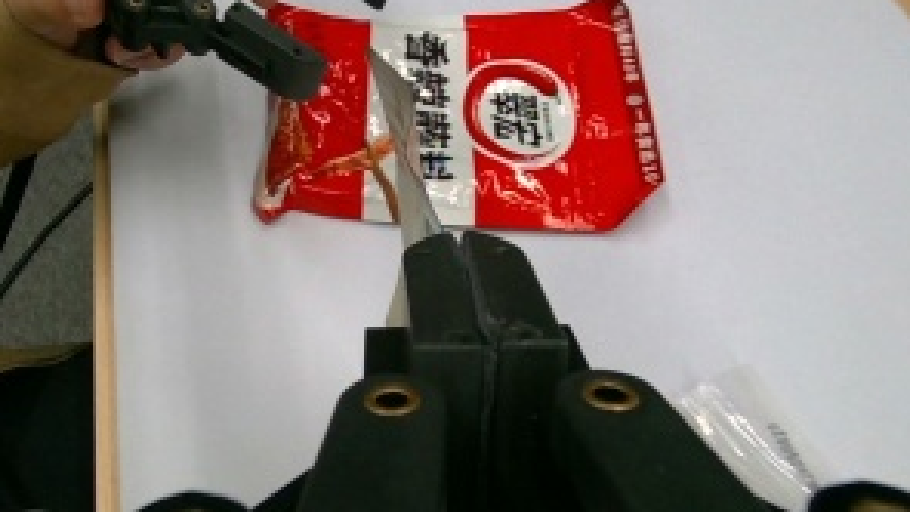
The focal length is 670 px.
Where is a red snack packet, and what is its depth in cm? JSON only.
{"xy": [535, 121], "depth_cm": 38.2}
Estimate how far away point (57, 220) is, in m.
1.10
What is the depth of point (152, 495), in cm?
28.5
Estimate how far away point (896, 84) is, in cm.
40.2
